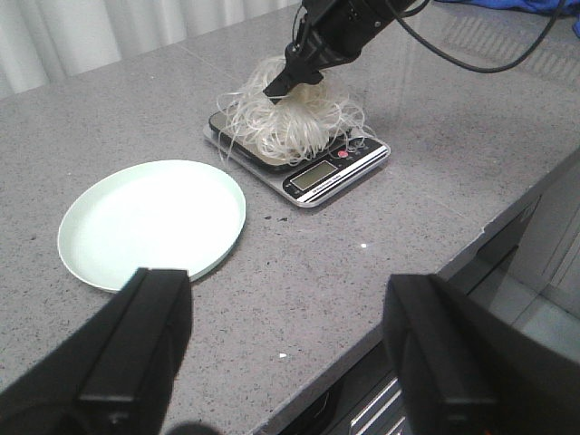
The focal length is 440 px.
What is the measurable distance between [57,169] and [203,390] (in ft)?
1.148

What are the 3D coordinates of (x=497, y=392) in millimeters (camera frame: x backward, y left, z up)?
(-76, -35, -33)

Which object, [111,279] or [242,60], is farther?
[242,60]

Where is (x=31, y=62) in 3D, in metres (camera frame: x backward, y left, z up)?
(-0.691, 0.400, 0.207)

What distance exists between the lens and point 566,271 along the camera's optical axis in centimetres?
124.2

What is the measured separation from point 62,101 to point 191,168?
301mm

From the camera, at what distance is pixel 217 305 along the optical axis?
390 millimetres

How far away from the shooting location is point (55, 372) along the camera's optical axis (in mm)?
74

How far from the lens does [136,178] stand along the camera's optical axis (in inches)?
19.99

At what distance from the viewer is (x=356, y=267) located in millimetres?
417

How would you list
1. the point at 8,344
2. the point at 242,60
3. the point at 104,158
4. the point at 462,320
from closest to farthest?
the point at 462,320, the point at 8,344, the point at 104,158, the point at 242,60

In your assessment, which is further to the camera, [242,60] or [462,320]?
[242,60]

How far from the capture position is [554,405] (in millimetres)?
63

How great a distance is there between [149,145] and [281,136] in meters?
0.194

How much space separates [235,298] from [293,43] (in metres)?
0.250

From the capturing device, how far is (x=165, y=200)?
1.593 ft

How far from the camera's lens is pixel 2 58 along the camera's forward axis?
661 mm

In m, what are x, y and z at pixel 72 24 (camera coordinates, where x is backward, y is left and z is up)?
(-0.706, 0.345, 0.273)

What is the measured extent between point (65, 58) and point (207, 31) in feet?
0.858

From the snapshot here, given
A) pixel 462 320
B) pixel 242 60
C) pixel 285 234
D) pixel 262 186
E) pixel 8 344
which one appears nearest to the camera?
pixel 462 320

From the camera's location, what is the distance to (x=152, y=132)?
59.9 centimetres

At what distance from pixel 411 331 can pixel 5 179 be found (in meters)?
0.573

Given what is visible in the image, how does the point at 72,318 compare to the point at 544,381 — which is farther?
the point at 72,318
